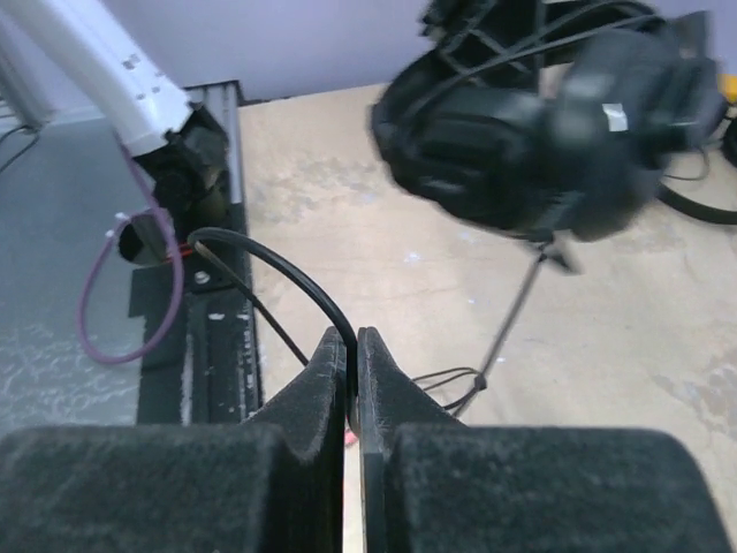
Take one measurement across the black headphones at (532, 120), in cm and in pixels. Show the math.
Actual size ≈ 16.5 cm
Edge pixels: (371, 120), (720, 120)
Apparent size = 720 - 371 = 349 px
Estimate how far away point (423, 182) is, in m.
0.245
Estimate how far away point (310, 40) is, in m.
0.739
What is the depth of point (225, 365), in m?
0.496
